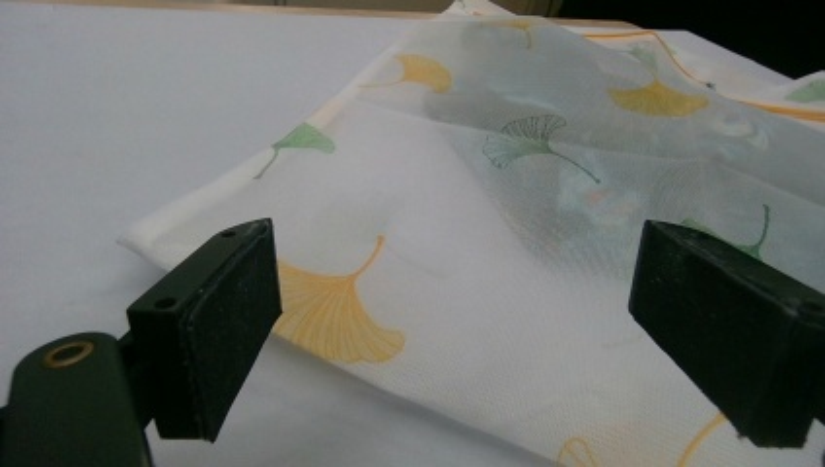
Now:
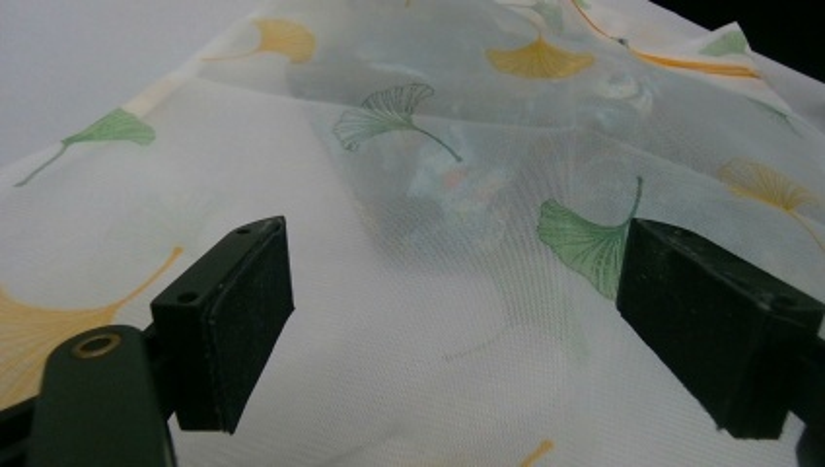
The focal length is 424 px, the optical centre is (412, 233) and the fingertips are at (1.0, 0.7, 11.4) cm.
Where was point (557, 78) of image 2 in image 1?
[676, 116]
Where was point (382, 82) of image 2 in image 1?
[517, 112]
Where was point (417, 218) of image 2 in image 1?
[567, 228]
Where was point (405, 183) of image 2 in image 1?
[553, 199]
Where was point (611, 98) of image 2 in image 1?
[729, 135]
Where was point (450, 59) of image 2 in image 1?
[575, 95]
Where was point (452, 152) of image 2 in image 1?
[590, 175]
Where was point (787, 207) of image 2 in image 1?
out of view
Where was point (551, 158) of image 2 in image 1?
[681, 185]
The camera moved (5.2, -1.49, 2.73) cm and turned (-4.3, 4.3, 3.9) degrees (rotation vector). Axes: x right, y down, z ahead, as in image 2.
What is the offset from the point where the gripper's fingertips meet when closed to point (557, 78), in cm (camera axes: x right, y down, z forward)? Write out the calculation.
Match in image 1: (676, 116)
Lens distortion: small
With the camera's turn undone = (676, 116) rotated by (4.3, -4.3, -3.9) degrees = (630, 70)
Shift in x = 630 - 557 = 73 px
Pixels from centre = 630 - 412 = 218 px
Depth = (focal length * move right - pixels from centre * move ahead) / shift = (424 * 5.2 - 218 * 2.73) / 73 = (2204.8 - 595.14) / 73 = 1609.66 / 73 = 22.1 cm
Right of the camera = (x - centre x) * depth / focal length = (557 - 412) * 22.1 / 424 = 7.6 cm
Down from the camera = (y - centre y) * depth / focal length = (78 - 233) * 22.1 / 424 = -8.1 cm
Offset = (right, down, depth) - fingertips = (7.6, -8.1, 22.1) - (1.0, 0.7, 11.4) = (6.6, -8.8, 10.7) cm
Between the fingers? no
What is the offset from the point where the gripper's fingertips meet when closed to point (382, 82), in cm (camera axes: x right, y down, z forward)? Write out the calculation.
Match in image 1: (517, 112)
Lens distortion: small
With the camera's turn undone = (517, 112) rotated by (4.3, -4.3, -3.9) degrees = (476, 73)
Shift in x = 476 - 382 = 94 px
Pixels from centre = 476 - 412 = 64 px
Depth = (focal length * move right - pixels from centre * move ahead) / shift = (424 * 5.2 - 64 * 2.73) / 94 = (2204.8 - 174.72) / 94 = 2030.08 / 94 = 21.6 cm
Right of the camera = (x - centre x) * depth / focal length = (382 - 412) * 21.6 / 424 = -1.5 cm
Down from the camera = (y - centre y) * depth / focal length = (82 - 233) * 21.6 / 424 = -7.7 cm
Offset = (right, down, depth) - fingertips = (-1.5, -7.7, 21.6) - (1.0, 0.7, 11.4) = (-2.5, -8.4, 10.2) cm
Between the fingers? no
